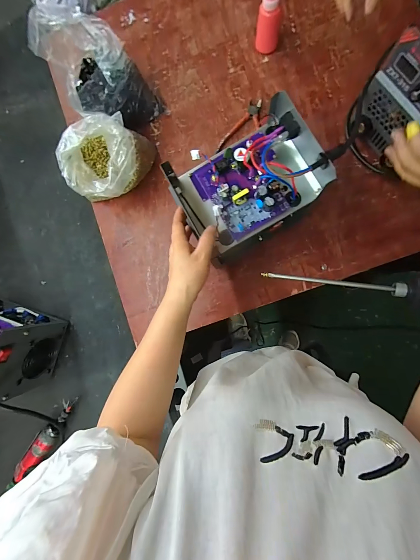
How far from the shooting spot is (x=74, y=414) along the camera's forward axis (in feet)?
2.02

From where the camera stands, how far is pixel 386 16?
532 mm

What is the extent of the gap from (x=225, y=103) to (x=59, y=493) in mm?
685

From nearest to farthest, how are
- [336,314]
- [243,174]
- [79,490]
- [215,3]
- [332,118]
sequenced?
[79,490] < [243,174] < [332,118] < [215,3] < [336,314]

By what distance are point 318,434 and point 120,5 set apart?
96.6cm

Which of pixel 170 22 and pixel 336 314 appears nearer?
pixel 170 22

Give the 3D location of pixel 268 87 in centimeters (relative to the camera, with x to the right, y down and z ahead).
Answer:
(12.7, -41.6, 56.7)

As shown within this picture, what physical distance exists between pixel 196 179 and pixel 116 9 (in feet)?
1.92

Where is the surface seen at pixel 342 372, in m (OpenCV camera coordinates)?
(0.623, 0.435, 1.228)

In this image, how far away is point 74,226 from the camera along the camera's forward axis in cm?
66.0

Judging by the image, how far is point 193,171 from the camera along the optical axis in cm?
44.3

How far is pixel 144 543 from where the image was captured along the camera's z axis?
0.538ft

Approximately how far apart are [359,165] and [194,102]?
384mm

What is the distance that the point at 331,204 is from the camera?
53.0cm

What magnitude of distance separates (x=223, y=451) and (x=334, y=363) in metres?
1.21

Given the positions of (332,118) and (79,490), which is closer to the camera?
(79,490)

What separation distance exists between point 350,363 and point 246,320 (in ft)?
1.71

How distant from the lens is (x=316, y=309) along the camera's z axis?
4.071ft

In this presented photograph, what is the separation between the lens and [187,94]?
595 millimetres

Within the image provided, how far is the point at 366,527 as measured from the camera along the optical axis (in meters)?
0.16

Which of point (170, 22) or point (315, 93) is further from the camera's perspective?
point (170, 22)

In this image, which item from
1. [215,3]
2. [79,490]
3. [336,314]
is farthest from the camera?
[336,314]

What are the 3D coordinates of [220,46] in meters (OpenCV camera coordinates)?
(0.024, -0.527, 0.593)
